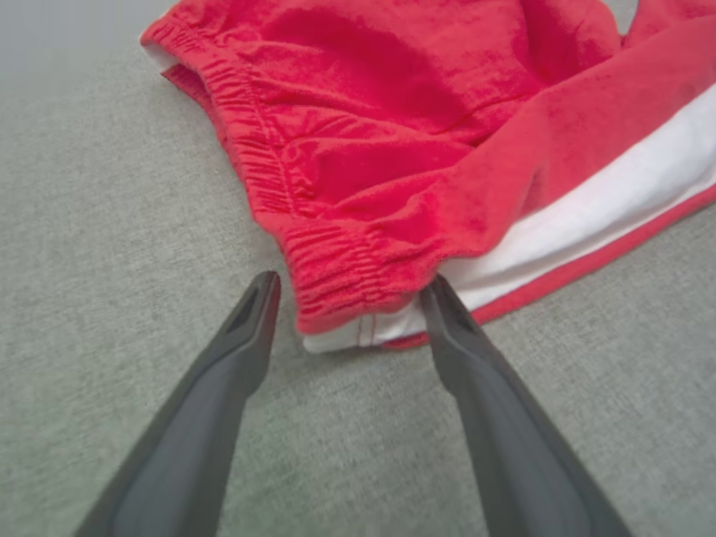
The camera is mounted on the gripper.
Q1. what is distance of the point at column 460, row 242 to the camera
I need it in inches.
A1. Somewhere near 3.9 in.

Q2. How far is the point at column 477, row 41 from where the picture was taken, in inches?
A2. Approximately 5.5 in.

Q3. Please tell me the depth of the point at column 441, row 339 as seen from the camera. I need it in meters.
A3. The depth is 0.083 m.

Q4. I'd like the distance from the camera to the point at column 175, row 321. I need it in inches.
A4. I'd estimate 4.5 in.

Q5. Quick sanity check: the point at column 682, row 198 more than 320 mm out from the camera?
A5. no

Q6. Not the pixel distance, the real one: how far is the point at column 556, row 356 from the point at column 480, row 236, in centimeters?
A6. Straight line: 4.6 cm.

